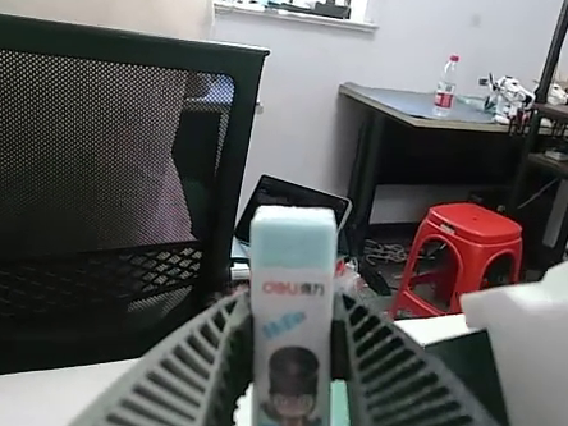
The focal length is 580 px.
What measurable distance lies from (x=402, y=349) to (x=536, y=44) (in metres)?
3.03

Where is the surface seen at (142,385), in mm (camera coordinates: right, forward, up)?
(-24, 100, -29)

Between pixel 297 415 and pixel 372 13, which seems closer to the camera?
pixel 297 415

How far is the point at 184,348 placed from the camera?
0.11 meters

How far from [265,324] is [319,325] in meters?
0.01

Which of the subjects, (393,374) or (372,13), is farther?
(372,13)

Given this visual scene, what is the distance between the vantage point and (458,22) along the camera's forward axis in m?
2.61

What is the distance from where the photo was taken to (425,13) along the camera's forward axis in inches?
100.26

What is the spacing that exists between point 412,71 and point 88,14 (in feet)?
7.24

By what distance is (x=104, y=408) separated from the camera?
0.313 ft

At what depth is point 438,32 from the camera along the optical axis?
2.60 m

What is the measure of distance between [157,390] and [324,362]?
1.61 inches

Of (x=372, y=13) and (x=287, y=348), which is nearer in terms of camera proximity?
(x=287, y=348)

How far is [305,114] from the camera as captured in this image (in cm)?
253.2

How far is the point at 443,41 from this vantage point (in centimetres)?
262.5

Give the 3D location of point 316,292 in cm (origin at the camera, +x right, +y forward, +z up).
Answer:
(0.7, 12.5, -1.7)

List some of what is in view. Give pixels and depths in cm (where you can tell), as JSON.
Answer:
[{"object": "mesh chair", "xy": [46, 164]}, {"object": "eraser", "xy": [294, 370], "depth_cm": 12.8}]

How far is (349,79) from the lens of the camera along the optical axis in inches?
100.25
